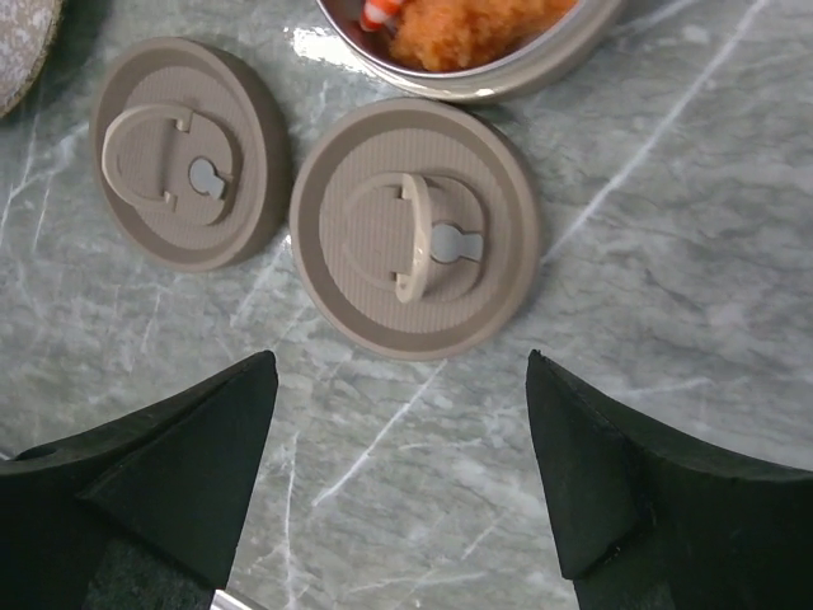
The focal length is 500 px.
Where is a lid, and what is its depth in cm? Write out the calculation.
Position in the image: (388, 235)
Opposite edges: (374, 104), (457, 352)
Size in pixels = √((457 - 374)² + (352 - 104)²) = 262 px
Actual size ≈ 11.2 cm
Depth = focal length × actual size / size in pixels = 500 × 11.2 / 262 = 21.4 cm
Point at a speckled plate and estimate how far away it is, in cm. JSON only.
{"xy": [29, 22], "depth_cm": 27.1}
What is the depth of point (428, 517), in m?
0.274
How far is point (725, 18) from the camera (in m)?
0.175
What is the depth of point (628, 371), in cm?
21.7
